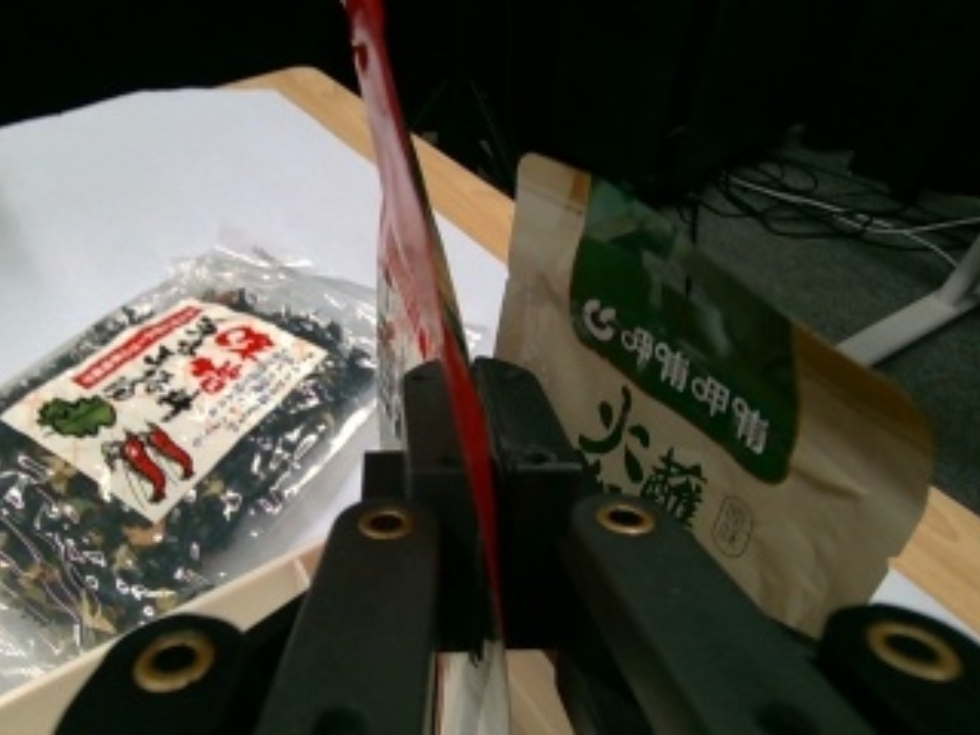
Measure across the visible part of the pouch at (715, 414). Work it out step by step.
Actual span ≈ 12.3 cm
Endpoints: (510, 265), (901, 550)
Apparent span = sqrt((901 - 510)^2 + (550 - 265)^2) = 484 px
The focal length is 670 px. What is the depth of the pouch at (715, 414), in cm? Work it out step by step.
Depth = focal length * actual span / apparent span = 670 * 12.3 / 484 = 17.0 cm
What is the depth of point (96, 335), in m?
0.354
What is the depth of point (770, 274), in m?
1.516
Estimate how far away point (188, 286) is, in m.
0.393
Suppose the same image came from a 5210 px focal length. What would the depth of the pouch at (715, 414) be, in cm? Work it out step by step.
Depth = focal length * actual span / apparent span = 5210 * 12.3 / 484 = 132.4 cm
